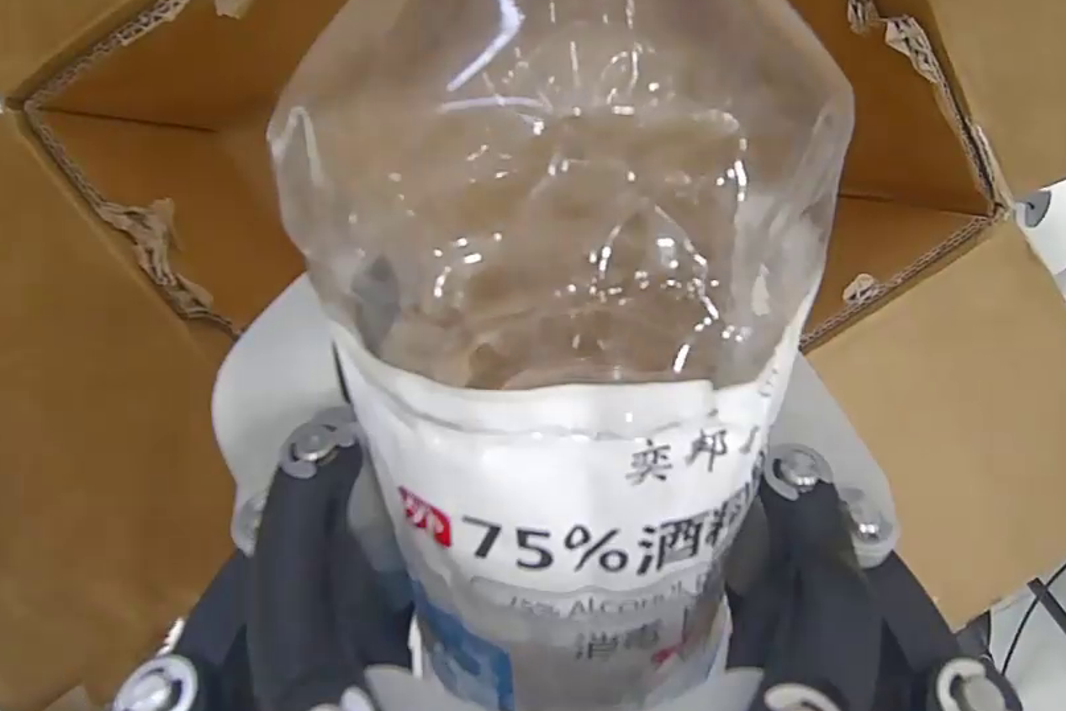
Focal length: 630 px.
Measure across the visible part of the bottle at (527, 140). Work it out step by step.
Real size ≈ 6.8 cm
Opposite edges: (286, 92), (834, 201)
Size in pixels = √((834 - 286)² + (201 - 92)²) = 559 px
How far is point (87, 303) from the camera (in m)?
0.188
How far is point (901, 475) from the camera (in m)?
0.246
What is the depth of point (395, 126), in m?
0.069
